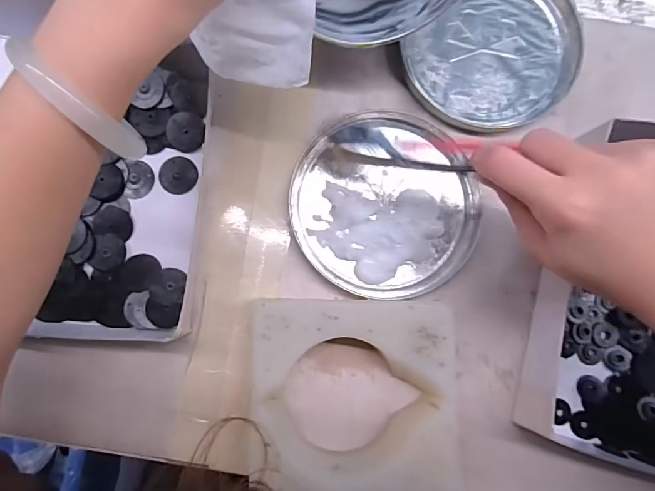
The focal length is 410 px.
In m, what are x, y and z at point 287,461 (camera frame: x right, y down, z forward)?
(-0.025, 0.129, 0.241)

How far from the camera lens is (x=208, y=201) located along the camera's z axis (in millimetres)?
279

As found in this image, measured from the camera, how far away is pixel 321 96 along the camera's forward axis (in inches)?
11.91

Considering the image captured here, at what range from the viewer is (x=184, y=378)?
263 millimetres

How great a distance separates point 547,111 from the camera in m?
0.321

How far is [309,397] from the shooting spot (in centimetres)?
27.5

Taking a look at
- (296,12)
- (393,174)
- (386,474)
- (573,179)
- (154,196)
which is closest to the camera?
(573,179)

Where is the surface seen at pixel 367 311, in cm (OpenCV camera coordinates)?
(2.3, 4.1, 25.9)

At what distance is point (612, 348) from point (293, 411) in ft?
0.721

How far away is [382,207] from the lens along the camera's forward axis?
0.299 metres

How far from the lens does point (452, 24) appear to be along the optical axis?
12.81 inches

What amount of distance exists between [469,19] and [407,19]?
0.266 feet

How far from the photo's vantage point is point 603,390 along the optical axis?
0.970 feet

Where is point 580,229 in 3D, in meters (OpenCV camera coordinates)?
(0.109, -0.006, 0.196)

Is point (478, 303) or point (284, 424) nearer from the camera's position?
point (284, 424)

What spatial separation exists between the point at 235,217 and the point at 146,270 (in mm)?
70

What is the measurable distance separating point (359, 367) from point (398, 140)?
6.40 inches

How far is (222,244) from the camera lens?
278mm

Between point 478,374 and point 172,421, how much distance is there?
0.680ft

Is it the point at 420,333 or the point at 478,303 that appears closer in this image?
the point at 420,333

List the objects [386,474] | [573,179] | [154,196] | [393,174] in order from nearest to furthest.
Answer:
1. [573,179]
2. [386,474]
3. [154,196]
4. [393,174]

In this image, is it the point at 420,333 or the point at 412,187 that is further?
the point at 412,187

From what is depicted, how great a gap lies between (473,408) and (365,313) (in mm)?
101
